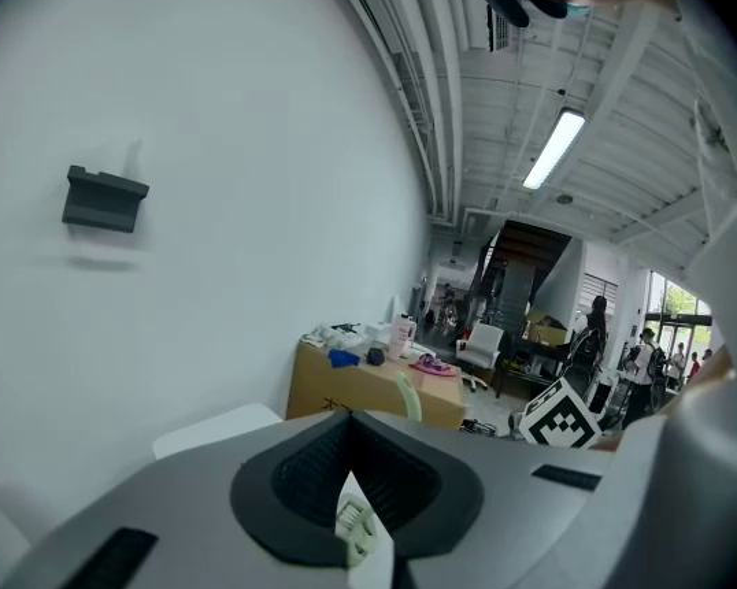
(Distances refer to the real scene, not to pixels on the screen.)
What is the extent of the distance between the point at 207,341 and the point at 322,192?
74.4cm

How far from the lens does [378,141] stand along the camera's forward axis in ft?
3.972

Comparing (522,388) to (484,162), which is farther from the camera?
(522,388)

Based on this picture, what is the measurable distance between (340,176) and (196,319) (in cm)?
87.7

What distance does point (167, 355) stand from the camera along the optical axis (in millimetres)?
387

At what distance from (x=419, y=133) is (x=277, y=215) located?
1724 millimetres

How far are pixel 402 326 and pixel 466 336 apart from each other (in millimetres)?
2402

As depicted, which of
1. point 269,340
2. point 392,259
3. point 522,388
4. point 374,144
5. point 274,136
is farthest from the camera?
point 522,388

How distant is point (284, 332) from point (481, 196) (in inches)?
124.00

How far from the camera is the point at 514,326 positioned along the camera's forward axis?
2668mm

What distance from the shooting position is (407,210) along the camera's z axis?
206.2cm

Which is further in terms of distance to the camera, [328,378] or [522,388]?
[522,388]

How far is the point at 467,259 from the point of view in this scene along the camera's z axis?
12.274ft

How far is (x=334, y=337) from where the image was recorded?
1021 mm

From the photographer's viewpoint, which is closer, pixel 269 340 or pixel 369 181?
pixel 269 340

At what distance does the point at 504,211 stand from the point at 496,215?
0.586ft

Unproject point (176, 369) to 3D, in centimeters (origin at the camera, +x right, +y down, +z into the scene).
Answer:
(-53.2, 19.9, 41.0)

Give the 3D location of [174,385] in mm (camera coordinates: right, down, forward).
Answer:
(-547, 250, 406)

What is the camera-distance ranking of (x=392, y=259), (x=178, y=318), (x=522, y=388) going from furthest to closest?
(x=522, y=388) > (x=392, y=259) > (x=178, y=318)

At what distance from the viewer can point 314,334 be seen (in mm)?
1010

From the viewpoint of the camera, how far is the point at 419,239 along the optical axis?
2.856m

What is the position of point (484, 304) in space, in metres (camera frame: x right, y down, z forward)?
(2.117, 0.159, 3.565)

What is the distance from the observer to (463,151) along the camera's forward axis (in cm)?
204.9
